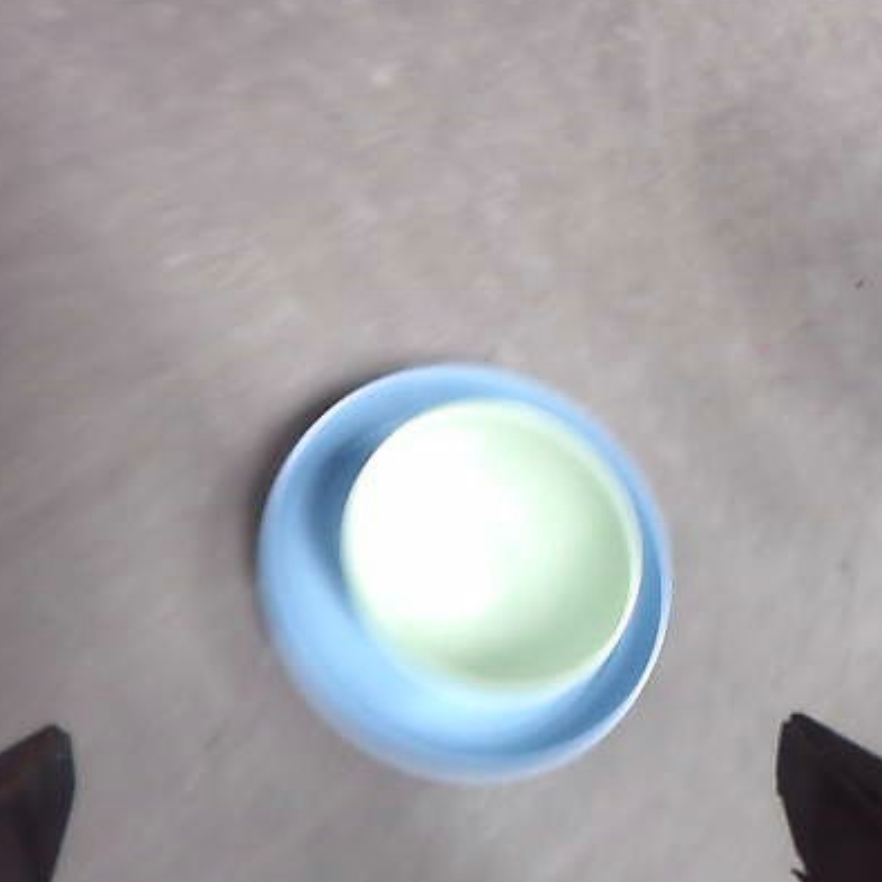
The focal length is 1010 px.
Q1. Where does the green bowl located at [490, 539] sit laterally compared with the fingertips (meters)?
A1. Best guess: 0.029 meters to the right.

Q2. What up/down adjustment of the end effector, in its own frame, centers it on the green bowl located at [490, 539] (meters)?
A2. For the arm to point straight at the green bowl located at [490, 539], its up/down shift in the gripper frame is 0.122 meters down.

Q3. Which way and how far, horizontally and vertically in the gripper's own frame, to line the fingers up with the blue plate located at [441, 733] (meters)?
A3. It's 0.004 meters to the right and 0.190 meters down in the gripper's frame.

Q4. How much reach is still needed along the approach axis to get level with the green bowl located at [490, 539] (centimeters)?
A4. About 36.3 centimeters along the axis.

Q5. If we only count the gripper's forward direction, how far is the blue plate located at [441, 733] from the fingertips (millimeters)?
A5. About 294 millimeters, forward only.

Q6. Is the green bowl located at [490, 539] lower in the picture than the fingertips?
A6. No.

